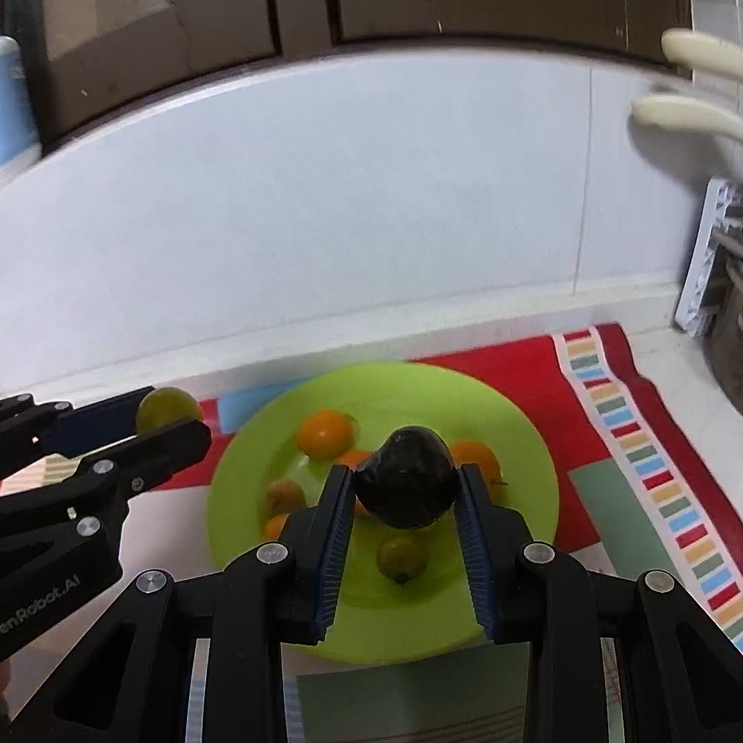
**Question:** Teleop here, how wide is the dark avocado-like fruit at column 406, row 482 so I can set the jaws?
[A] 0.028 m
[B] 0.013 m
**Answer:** [A] 0.028 m

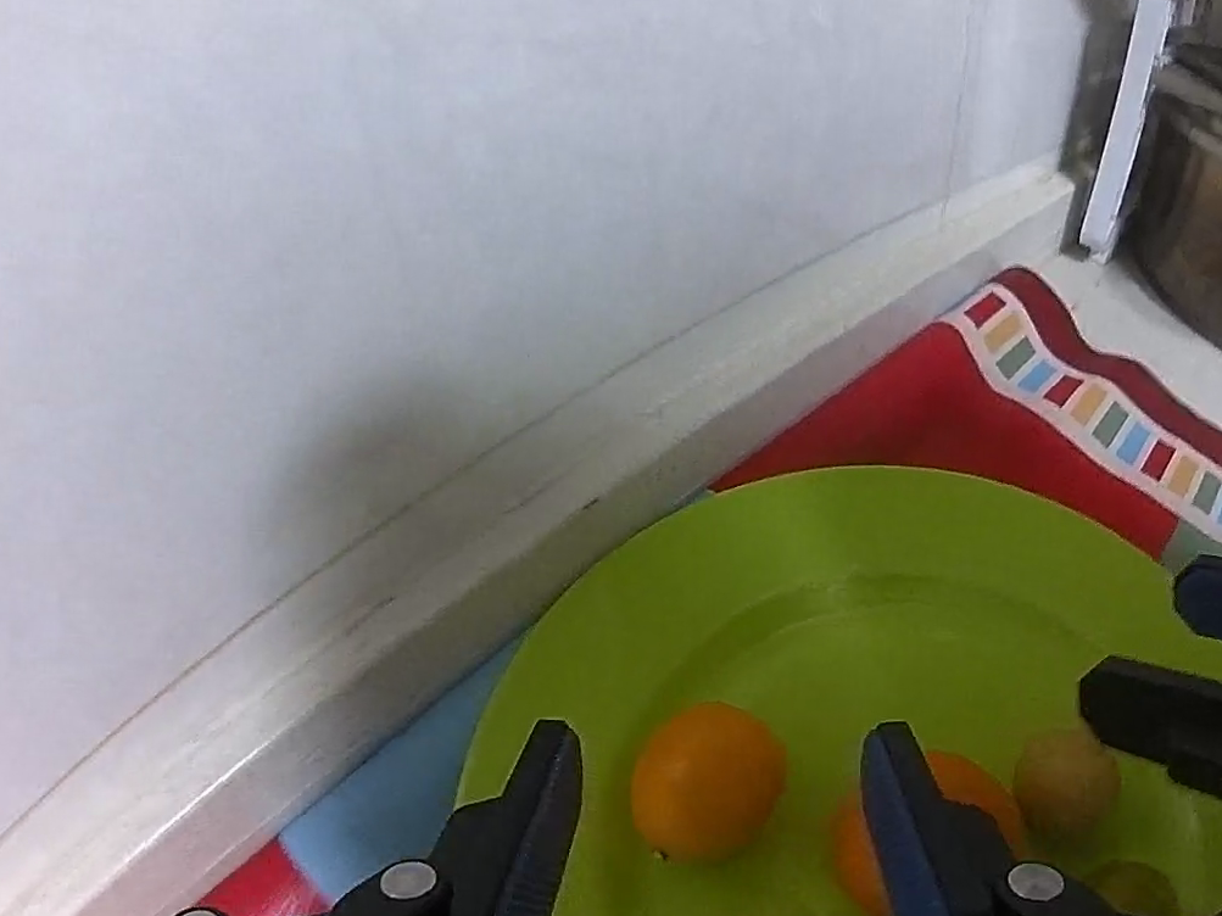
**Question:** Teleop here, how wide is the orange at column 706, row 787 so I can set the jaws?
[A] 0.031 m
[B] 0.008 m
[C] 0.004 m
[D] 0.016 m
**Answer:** [A] 0.031 m

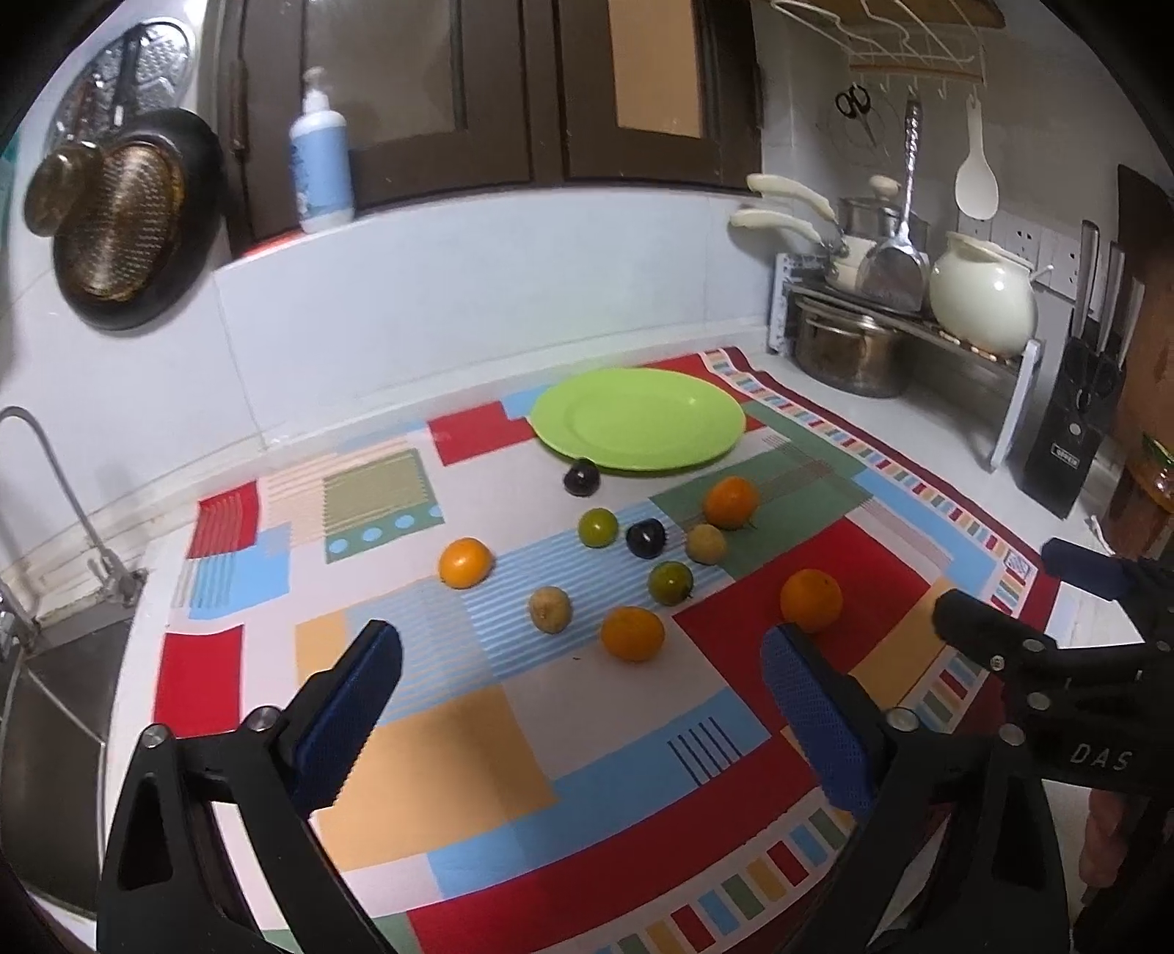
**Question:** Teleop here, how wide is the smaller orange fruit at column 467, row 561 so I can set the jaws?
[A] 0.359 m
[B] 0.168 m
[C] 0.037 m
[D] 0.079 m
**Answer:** [C] 0.037 m

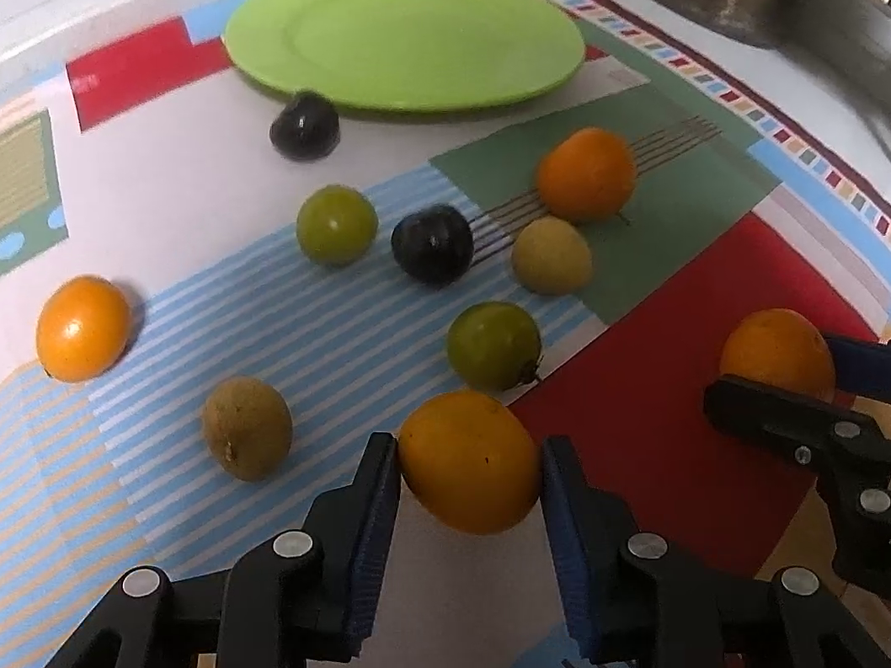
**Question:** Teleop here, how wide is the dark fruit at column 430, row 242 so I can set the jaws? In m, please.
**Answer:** 0.027 m

